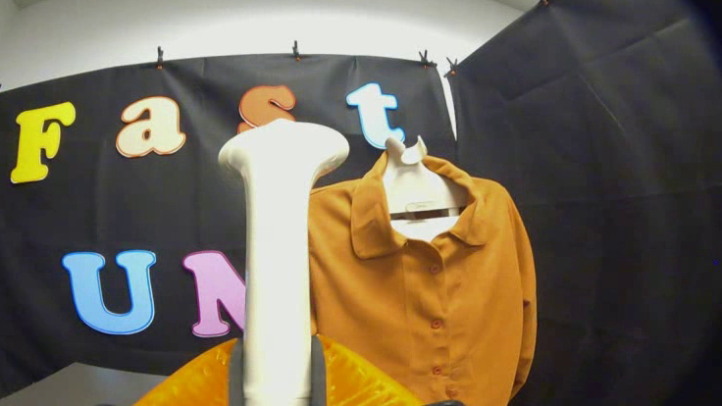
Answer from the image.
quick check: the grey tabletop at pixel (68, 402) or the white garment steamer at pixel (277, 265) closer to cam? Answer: The white garment steamer.
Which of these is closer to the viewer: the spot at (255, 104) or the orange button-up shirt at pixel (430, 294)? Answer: The orange button-up shirt at pixel (430, 294).
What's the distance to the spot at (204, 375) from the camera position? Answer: Approx. 0.089 metres.
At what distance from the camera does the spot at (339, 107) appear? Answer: Approx. 1.121 metres.
